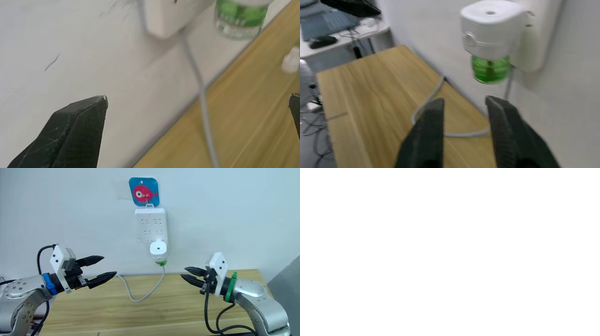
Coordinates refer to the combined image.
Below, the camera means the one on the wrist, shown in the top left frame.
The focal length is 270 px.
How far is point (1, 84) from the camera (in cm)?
17.4
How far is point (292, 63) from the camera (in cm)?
44.3
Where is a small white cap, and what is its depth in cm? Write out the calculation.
Location: (291, 60)
Endpoints: (287, 73), (296, 46)
Apparent size = √((296 - 287)² + (73 - 46)²) = 28 px
Actual size ≈ 4.6 cm
Distance from the camera = focal length × actual size / apparent size = 270 × 4.6 / 28 = 44.4 cm
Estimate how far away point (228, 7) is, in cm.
21.9
